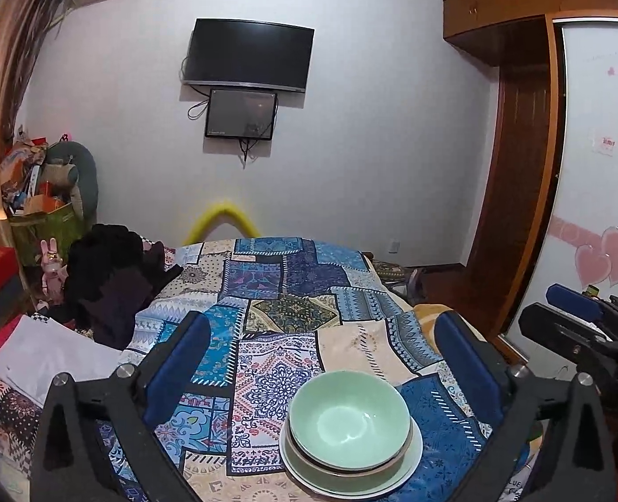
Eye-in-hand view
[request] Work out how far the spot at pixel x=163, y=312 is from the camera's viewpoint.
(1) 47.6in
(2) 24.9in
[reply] 2
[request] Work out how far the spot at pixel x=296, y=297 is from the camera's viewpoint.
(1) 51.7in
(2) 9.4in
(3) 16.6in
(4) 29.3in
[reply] 4
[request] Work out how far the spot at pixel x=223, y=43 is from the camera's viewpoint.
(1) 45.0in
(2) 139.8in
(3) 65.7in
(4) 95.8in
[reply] 1
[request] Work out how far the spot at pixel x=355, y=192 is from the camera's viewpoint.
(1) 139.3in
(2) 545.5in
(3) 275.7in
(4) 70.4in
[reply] 4
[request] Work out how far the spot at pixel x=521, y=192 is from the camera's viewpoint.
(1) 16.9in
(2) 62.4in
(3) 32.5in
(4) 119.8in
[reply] 2
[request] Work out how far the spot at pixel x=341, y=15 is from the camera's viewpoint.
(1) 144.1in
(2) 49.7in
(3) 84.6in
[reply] 2
